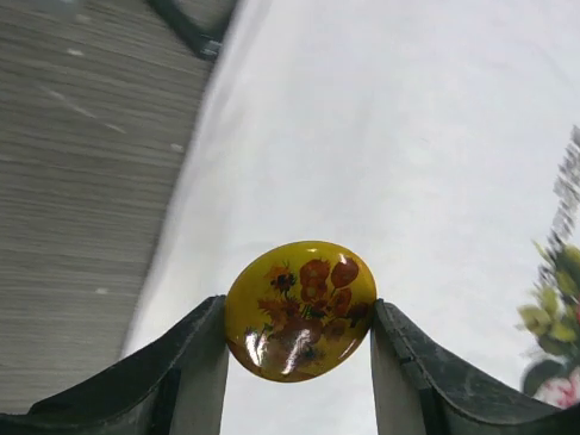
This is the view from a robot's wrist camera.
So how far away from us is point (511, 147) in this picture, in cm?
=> 31.5 cm
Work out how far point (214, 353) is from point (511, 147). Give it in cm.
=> 25.9 cm
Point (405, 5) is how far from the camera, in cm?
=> 27.3 cm
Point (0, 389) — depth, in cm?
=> 21.8 cm
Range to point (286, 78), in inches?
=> 9.9 in
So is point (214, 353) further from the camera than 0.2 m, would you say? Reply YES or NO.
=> NO
